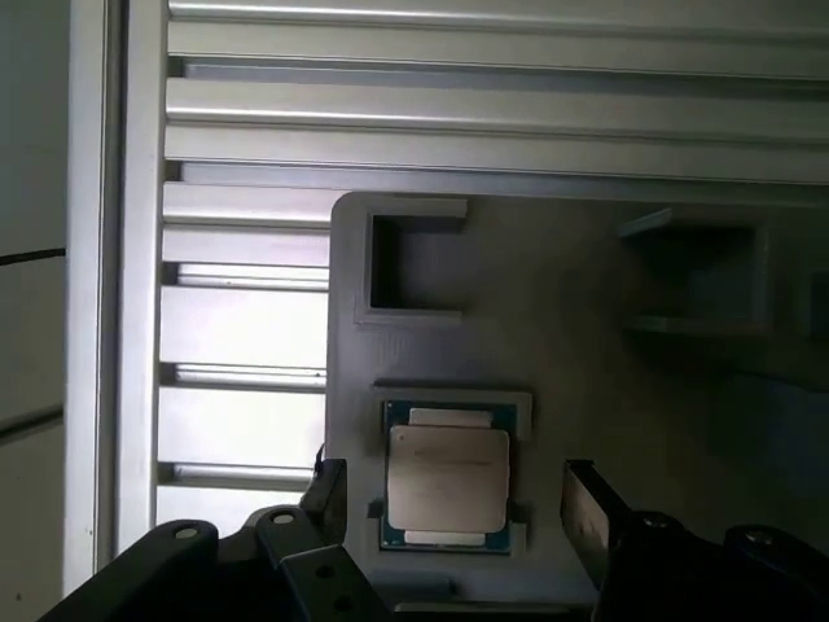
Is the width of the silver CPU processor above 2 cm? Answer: Yes
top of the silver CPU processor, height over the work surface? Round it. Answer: 2 cm
